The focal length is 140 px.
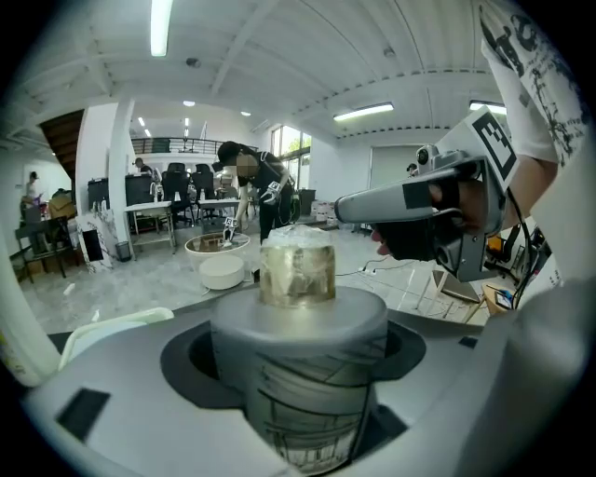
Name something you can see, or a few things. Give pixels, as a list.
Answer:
- bottle [300,372]

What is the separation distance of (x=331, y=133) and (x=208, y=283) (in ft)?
18.090

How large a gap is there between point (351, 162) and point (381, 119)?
1.829m

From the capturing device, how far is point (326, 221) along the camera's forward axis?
200.56 inches

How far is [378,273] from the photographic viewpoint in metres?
1.949

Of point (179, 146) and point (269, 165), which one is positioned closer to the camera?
point (269, 165)

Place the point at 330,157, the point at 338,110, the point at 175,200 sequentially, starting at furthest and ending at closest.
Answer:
the point at 330,157, the point at 338,110, the point at 175,200

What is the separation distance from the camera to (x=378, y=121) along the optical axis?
9.430 feet

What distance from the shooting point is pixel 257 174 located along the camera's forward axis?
1.174 meters

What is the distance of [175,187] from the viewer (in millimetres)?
2042

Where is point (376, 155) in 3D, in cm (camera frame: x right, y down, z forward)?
(257.5, -265.4, 386.8)

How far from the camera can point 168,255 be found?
1859 millimetres

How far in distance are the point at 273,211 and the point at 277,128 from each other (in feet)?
29.245

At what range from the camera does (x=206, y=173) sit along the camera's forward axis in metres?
2.293

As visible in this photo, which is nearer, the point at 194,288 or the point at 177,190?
the point at 194,288

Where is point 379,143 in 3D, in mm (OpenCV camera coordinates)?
(2597, -2971, 3620)

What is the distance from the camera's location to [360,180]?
4416 mm

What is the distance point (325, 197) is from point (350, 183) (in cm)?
119.9
